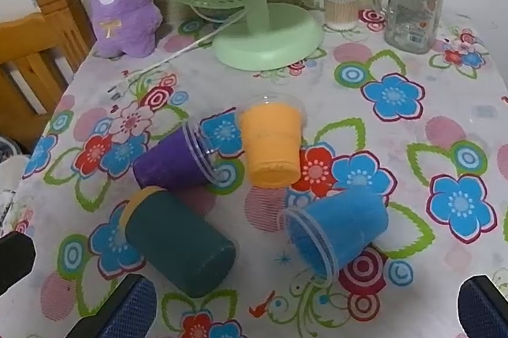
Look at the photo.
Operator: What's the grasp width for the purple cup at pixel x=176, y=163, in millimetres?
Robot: 57 millimetres
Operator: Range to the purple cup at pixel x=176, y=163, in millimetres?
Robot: 351 millimetres
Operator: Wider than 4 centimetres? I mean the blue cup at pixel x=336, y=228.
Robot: Yes
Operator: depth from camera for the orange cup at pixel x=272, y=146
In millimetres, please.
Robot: 356 millimetres
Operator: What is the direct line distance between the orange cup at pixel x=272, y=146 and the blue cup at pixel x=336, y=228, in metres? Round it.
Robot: 0.11 metres
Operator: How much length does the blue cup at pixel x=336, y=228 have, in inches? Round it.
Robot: 4 inches
